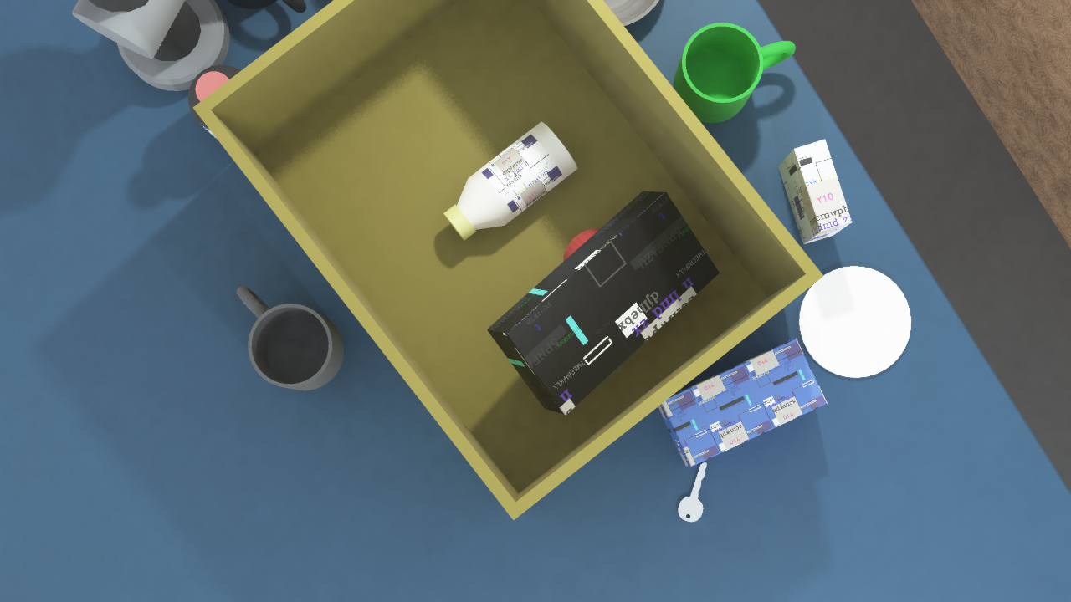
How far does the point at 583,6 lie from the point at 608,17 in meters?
0.04

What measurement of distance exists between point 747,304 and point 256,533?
47.8 cm

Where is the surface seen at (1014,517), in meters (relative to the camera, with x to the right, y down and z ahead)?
(0.421, 0.191, 1.517)

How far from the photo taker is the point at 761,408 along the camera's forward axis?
1459 millimetres

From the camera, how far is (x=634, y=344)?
1.44m

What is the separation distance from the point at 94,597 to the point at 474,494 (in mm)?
345

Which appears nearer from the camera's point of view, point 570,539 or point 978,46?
point 570,539

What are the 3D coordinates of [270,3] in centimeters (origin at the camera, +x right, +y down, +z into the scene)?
(-23.8, -26.8, 155.2)

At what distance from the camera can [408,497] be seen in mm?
1518

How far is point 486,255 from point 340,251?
13.0 centimetres

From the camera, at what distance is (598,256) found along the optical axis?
1416 millimetres

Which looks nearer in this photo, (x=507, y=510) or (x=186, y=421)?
(x=507, y=510)

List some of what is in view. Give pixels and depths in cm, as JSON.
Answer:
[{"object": "coaster", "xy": [854, 322], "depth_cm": 152.7}]

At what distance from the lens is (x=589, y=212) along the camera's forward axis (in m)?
1.54

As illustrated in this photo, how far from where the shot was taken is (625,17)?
153.2 centimetres

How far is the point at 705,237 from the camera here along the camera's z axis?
1534 millimetres

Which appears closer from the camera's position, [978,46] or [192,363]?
[192,363]

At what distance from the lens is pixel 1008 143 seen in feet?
7.38
